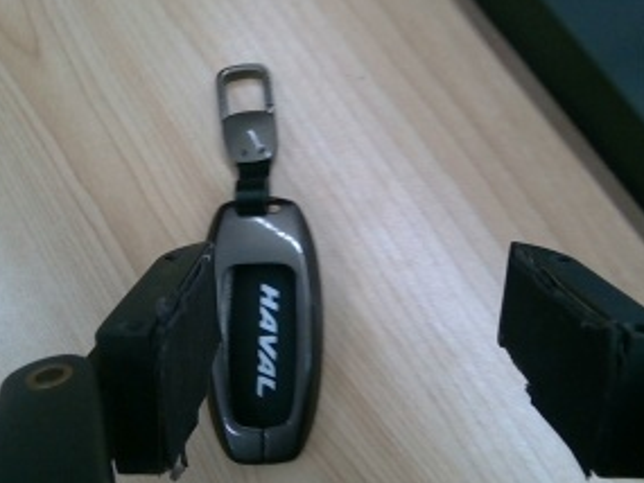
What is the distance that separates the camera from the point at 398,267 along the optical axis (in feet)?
0.610

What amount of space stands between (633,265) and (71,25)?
0.801 feet

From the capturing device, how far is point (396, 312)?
0.183 m

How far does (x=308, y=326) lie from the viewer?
0.533ft

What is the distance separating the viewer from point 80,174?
0.188 m

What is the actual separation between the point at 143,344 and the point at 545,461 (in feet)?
0.537

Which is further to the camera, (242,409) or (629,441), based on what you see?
(242,409)

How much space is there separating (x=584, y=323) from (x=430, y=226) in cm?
11.8

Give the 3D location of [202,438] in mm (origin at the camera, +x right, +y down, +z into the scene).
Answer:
(-42, 70, 172)

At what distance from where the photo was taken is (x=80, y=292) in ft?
0.590

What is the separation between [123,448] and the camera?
0.068 m

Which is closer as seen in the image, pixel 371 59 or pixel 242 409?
pixel 242 409

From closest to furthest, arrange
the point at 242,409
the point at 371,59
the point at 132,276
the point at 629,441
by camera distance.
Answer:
the point at 629,441 < the point at 242,409 < the point at 132,276 < the point at 371,59

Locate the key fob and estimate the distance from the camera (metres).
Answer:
(265,339), 0.160 metres

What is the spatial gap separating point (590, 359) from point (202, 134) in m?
0.161

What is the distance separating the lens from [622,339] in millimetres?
67

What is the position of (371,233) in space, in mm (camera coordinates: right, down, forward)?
(19, -3, 188)

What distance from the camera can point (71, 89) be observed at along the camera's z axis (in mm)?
195
